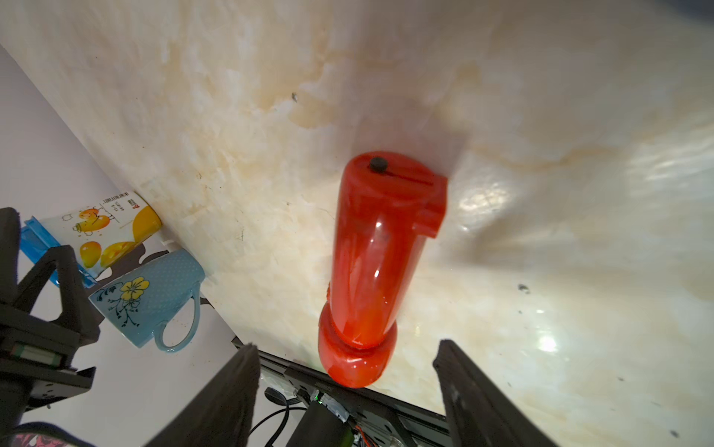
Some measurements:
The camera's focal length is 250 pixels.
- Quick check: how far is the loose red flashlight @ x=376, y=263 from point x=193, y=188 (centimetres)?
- 22.7 cm
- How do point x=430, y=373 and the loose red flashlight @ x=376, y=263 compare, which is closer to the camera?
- The loose red flashlight @ x=376, y=263 sits closer.
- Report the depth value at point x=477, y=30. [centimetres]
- Somewhere near 7.1 cm.
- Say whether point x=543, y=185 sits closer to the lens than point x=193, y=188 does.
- Yes.
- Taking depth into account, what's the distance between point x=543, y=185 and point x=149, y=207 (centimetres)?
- Around 42.9 cm.
